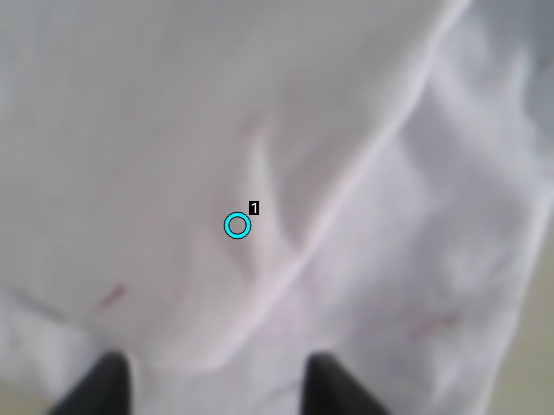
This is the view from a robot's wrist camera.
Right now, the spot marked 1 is seven centimetres from the gripper tips.
